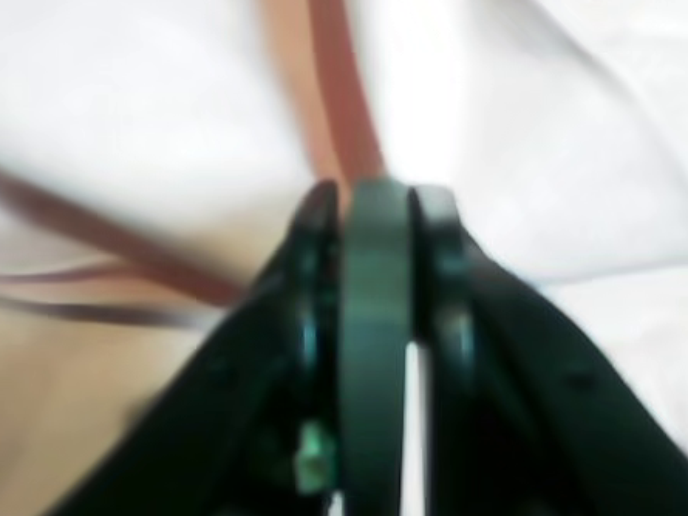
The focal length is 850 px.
how about the surface at (x=133, y=388), is it farther than 30 cm from the camera Answer: No
Need depth of the surface at (x=212, y=397) from the camera. (Unit: centimeters) Answer: 8 cm
Less than 10 cm from the camera: is that where the surface at (x=173, y=408) is? Answer: Yes
How far off is the surface at (x=579, y=382) from whoever took this picture? (Unit: centimeters) Answer: 8 cm
Is the surface at (x=169, y=478) nearer to the camera than the surface at (x=623, y=20), or the other way round? Answer: The surface at (x=169, y=478)
I want to know how far the surface at (x=178, y=339) is from the camera. (Unit: centimeters) Answer: 19 cm
